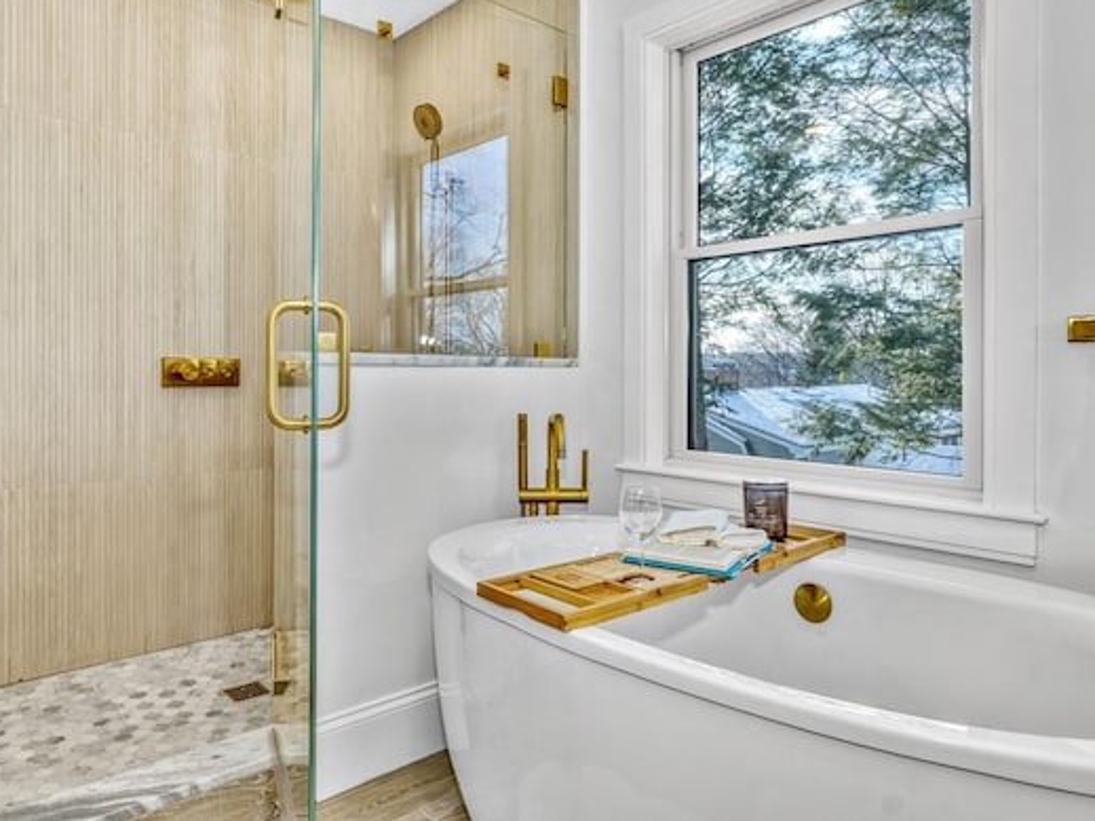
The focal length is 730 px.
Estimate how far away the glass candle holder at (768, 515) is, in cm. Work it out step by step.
Edges: (771, 481), (771, 541)
True size ≈ 14.2 cm
Size in pixels = 541 − 481 = 60 px
Distance from the camera = focal length × true size / size in pixels = 730 × 14.2 / 60 = 172.8 cm
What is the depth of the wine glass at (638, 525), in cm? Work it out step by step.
Edges: (632, 485), (639, 554)
True size ≈ 15.3 cm
Size in pixels = √((639 − 632)² + (554 − 485)²) = 69 px
Distance from the camera = focal length × true size / size in pixels = 730 × 15.3 / 69 = 161.9 cm
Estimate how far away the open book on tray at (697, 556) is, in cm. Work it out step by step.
Edges: (624, 554), (770, 550)
True size ≈ 29.9 cm
Size in pixels = √((770 − 624)² + (554 − 550)²) = 146 px
Distance from the camera = focal length × true size / size in pixels = 730 × 29.9 / 146 = 149.5 cm
